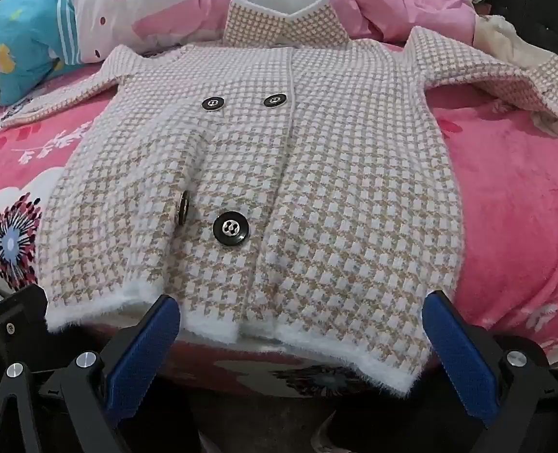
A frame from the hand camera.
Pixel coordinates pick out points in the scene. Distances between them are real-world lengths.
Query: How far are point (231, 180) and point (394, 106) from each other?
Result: approx 22.3 centimetres
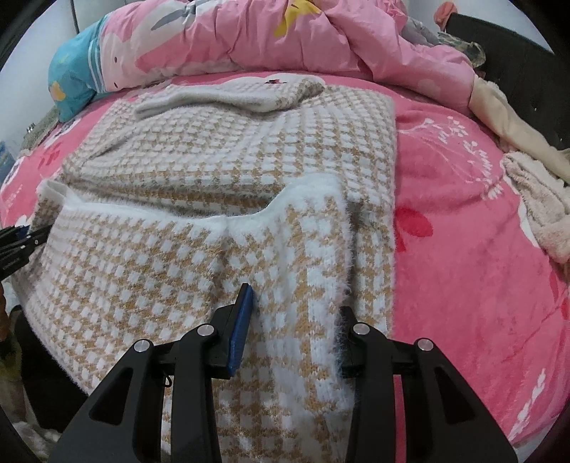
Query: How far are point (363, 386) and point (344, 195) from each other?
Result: approx 9.5 centimetres
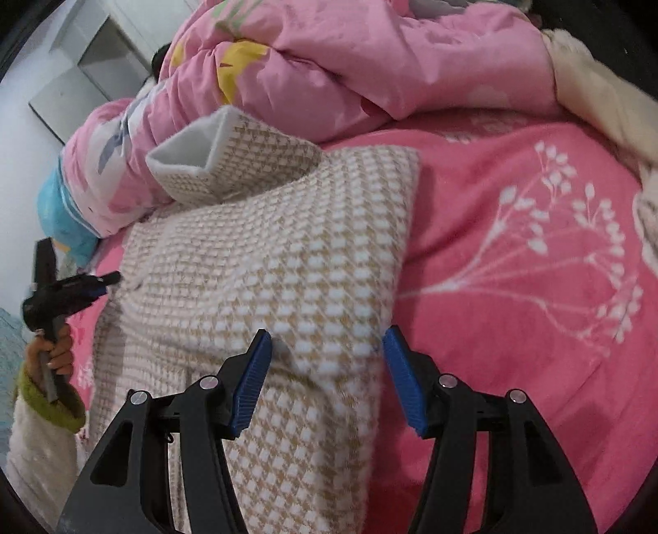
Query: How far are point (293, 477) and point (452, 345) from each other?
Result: approx 11.2 centimetres
